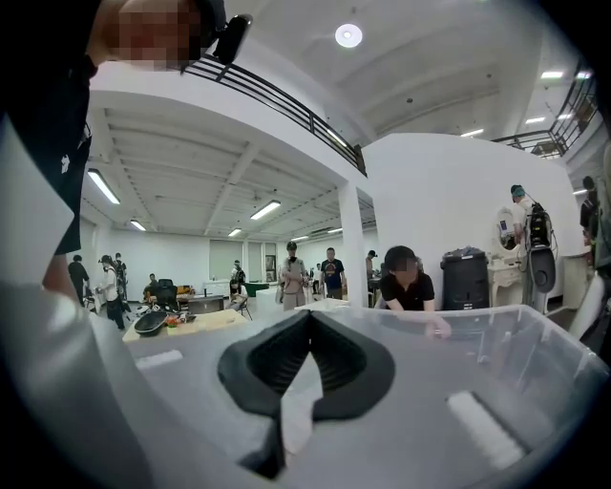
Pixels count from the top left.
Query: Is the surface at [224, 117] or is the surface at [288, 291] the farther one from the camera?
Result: surface at [288, 291]
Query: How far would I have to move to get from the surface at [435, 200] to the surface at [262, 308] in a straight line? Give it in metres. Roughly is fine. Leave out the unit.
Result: 5.0
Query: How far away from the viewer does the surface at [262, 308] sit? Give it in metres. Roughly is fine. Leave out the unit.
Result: 4.0
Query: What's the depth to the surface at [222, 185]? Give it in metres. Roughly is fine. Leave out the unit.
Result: 2.3
